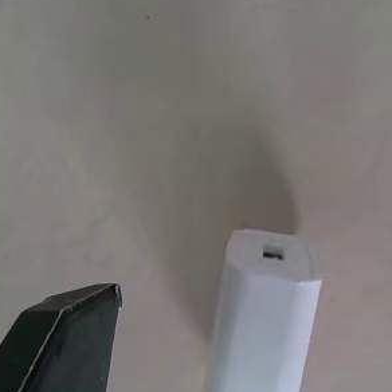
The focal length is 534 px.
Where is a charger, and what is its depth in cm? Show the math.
Location: (261, 338)
Edge pixels: (210, 344), (305, 358)
Apparent span = √((305 - 210)² + (358 - 344)²) = 96 px
Physical span ≈ 2.3 cm
Distance from the camera = focal length × physical span / apparent span = 534 × 2.3 / 96 = 12.8 cm
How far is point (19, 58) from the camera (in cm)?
13.9
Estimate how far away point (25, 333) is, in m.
0.073
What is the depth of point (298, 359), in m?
0.126
